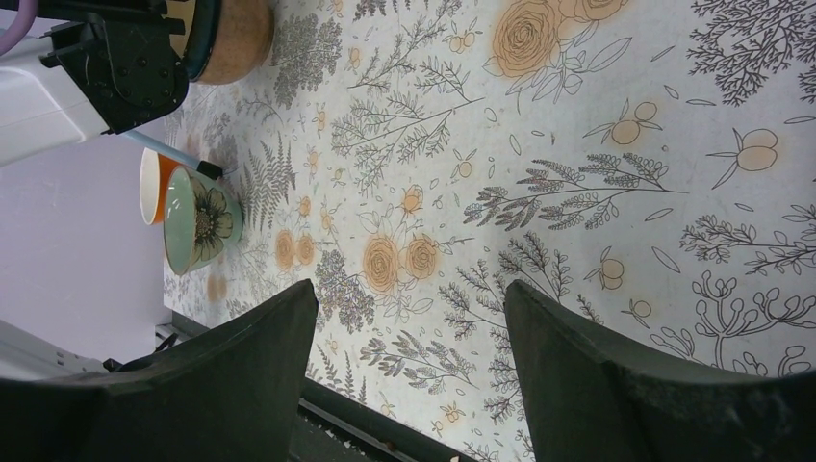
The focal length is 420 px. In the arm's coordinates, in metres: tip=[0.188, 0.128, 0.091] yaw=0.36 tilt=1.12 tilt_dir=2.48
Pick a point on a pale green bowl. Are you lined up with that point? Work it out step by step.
Pale green bowl: pixel (202, 212)
Spot straight below the gripper: (540, 272)
Gap right in the image ≈ -0.341 m
Gap up in the image ≈ 0.043 m
Image right, in the arm's axes = (cos(yaw), sin(yaw)) = (cos(0.36), sin(0.36)) = (0.936, 0.352)
Image up, in the arm's axes = (-sin(yaw), cos(yaw)) = (-0.352, 0.936)
Move = gap right * image right + gap up * image up = -0.341 * (0.936, 0.352) + 0.043 * (-0.352, 0.936) = (-0.334, -0.080) m
New position = tip + move = (0.188, 0.128) + (-0.334, -0.080) = (-0.146, 0.048) m
Distance to move = sqrt((-0.334)^2 + (-0.080)^2) = 0.343 m
Lined up (within 0.02 m)? 0.343 >= 0.02, so no
